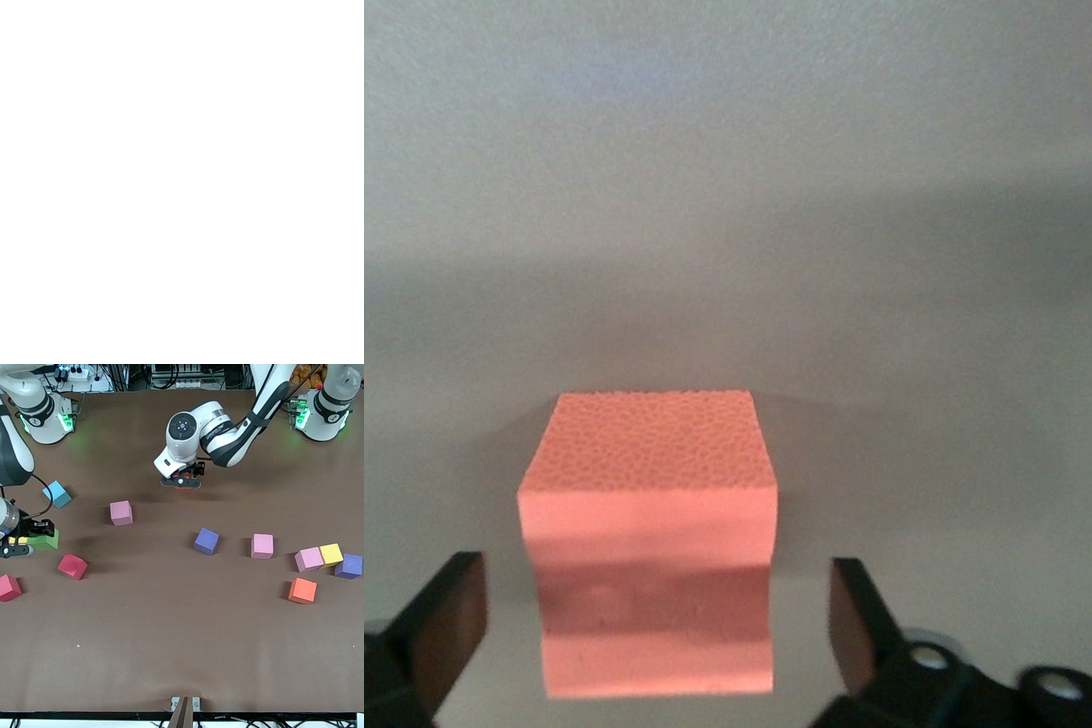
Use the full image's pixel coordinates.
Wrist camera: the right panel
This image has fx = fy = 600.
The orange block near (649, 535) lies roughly 1.5 inches from the fingertips.
